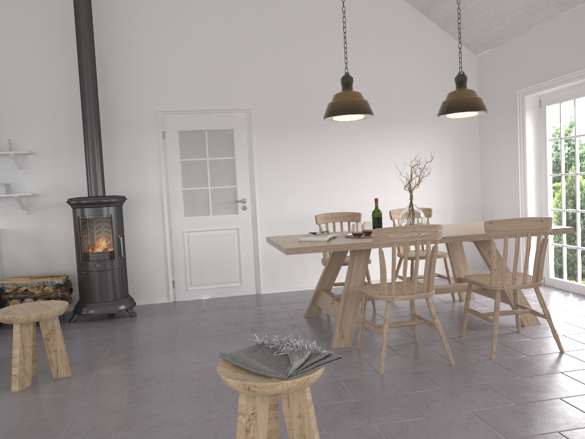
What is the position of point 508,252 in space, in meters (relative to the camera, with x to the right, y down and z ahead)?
(2.43, 0.38, 5.69)

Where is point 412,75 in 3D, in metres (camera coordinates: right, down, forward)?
(1.41, -1.69, 5.93)

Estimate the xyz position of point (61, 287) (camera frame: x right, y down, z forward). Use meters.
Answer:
(-2.22, 0.66, 4.88)

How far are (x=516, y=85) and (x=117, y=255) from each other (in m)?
4.46

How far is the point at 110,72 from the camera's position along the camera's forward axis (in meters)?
5.30

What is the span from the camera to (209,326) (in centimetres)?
444

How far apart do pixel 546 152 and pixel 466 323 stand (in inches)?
89.8

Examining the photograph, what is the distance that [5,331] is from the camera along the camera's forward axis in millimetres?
4609

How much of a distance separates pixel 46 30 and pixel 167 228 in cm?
235

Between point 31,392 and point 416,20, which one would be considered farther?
point 416,20

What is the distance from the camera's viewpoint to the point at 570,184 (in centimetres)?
499

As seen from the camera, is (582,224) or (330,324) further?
(582,224)

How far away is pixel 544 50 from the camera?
4918 millimetres

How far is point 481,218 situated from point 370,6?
2.83 meters

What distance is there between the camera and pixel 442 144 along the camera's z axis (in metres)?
6.04

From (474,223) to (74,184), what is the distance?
13.2ft

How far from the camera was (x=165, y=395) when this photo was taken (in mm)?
2954

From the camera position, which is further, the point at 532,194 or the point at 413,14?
the point at 413,14

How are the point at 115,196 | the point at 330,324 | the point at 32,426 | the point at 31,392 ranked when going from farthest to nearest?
the point at 115,196 > the point at 330,324 > the point at 31,392 > the point at 32,426

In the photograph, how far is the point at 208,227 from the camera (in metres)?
5.57

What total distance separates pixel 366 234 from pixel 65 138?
129 inches

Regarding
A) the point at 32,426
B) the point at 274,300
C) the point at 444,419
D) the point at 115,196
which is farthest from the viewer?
the point at 274,300

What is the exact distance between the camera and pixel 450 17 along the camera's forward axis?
223 inches
